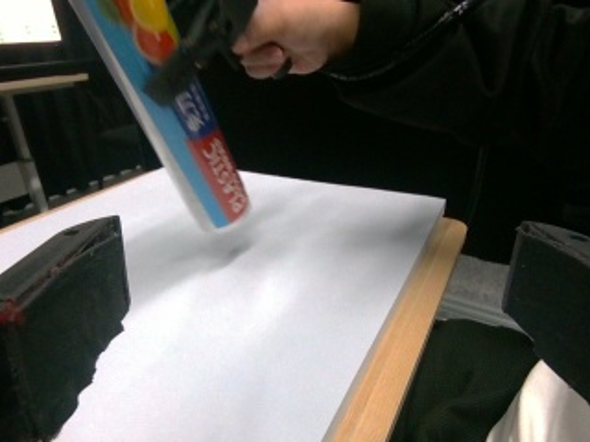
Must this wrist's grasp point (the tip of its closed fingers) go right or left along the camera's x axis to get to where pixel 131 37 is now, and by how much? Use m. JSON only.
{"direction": "left", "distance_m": 0.119}

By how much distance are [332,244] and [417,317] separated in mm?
134

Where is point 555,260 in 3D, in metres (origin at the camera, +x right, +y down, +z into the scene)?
(0.050, 0.008, 0.079)

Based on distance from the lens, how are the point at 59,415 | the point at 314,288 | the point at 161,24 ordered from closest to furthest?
the point at 59,415 → the point at 161,24 → the point at 314,288

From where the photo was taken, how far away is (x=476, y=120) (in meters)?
0.405

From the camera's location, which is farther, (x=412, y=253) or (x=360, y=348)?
(x=412, y=253)

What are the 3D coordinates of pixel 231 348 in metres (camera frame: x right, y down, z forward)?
(-0.051, 0.103, 0.318)

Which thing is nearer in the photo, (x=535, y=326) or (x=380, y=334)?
(x=535, y=326)

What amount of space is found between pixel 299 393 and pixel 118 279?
22.3 cm

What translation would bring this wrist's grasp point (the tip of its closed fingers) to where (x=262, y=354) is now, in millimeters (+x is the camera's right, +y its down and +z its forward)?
(-30, 97, 198)

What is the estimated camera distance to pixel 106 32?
27.1cm

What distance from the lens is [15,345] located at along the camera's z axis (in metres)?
0.058

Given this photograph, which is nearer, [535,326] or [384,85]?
[535,326]

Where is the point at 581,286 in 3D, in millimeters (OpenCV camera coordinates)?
(52, 12, 74)

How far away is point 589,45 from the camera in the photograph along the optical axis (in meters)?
0.358

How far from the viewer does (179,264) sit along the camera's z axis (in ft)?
1.439

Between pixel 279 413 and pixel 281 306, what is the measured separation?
11.5 cm

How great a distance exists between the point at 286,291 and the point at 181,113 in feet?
0.621

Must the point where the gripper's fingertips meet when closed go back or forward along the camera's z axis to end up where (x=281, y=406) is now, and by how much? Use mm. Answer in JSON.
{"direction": "forward", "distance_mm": 155}

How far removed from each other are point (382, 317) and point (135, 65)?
28.2 cm

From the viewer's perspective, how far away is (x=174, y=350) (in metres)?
0.317

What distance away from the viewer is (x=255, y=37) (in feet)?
1.039

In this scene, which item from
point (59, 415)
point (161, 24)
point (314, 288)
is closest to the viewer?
point (59, 415)

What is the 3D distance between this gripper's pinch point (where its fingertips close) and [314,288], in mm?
285

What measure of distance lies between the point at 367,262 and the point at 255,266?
0.121 metres

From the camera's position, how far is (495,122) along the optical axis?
404 millimetres

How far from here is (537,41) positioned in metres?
0.366
